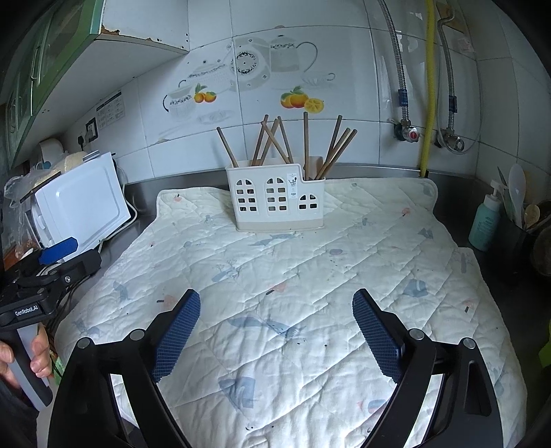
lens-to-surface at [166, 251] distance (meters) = 0.420
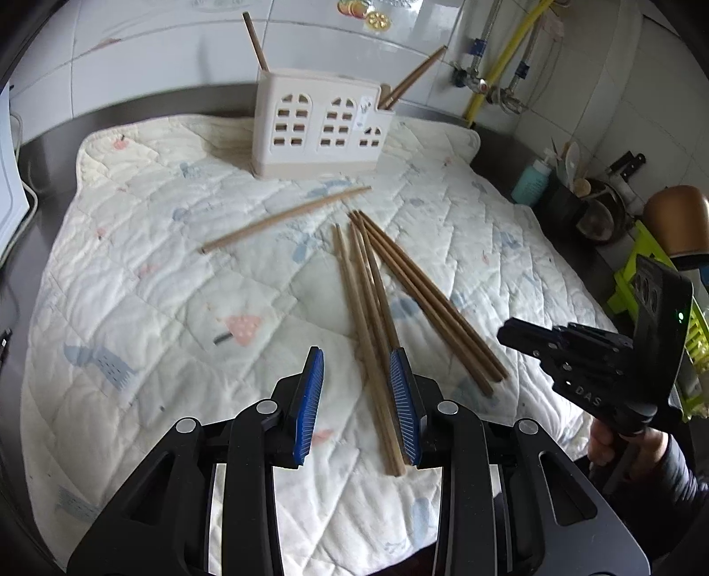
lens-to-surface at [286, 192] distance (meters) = 0.312
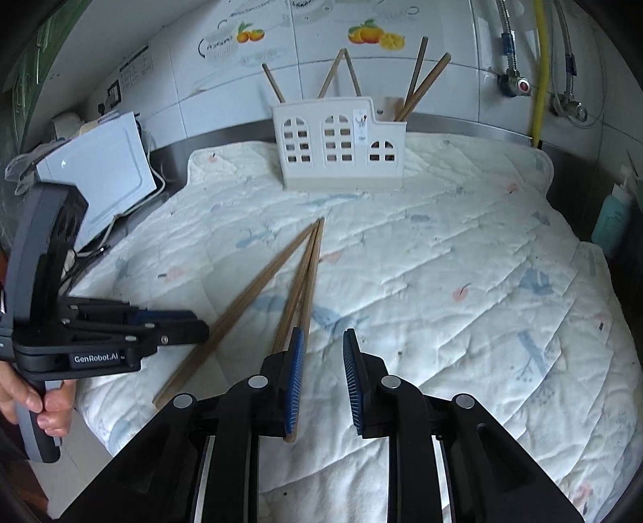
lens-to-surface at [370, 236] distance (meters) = 0.259
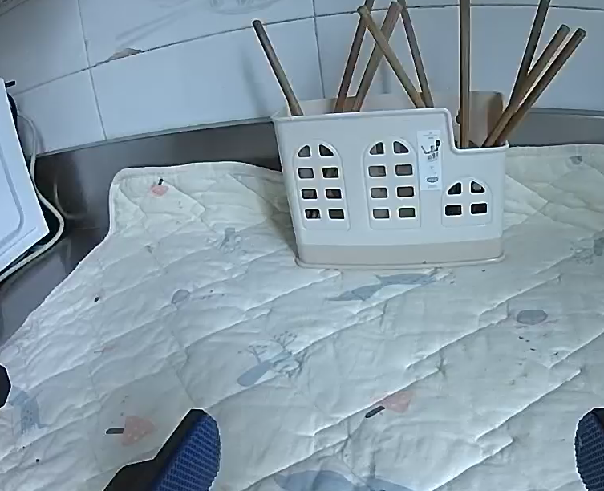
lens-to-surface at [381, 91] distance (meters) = 0.500
